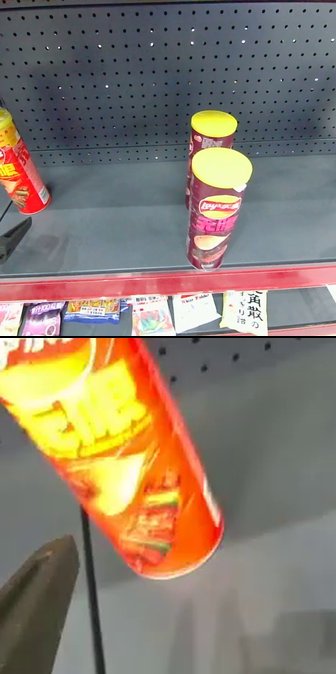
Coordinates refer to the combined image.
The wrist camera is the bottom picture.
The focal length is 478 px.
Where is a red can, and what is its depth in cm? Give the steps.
Location: (107, 437)
Opposite edges: (43, 451), (154, 362)
Size in the image = √((154 − 43)² + (451 − 362)²) = 142 px
Physical size ≈ 6.0 cm
Distance = focal length × physical size ÷ size in the image = 478 × 6.0 ÷ 142 = 20.2 cm
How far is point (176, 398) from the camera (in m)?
0.362
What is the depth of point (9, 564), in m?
0.323
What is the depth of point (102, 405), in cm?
18.4
